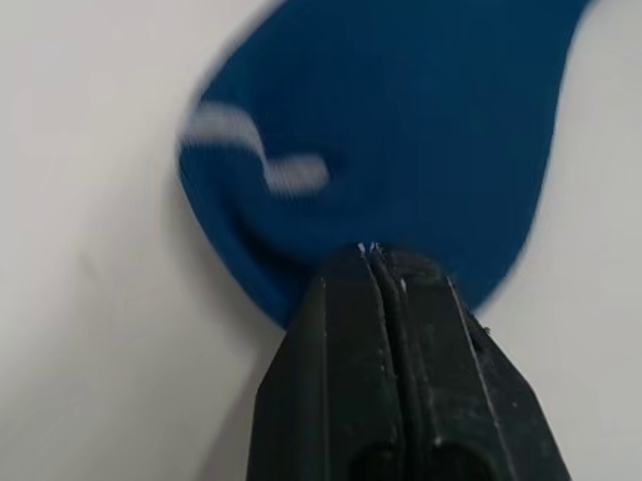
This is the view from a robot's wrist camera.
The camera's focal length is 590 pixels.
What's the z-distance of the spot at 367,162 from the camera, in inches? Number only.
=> 4.6
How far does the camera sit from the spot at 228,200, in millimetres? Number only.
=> 101
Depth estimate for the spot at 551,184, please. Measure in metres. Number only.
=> 0.132
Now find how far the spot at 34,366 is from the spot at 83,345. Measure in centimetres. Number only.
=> 0.9
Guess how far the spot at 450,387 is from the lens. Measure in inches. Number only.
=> 2.4
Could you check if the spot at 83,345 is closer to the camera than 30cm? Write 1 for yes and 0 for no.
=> 1
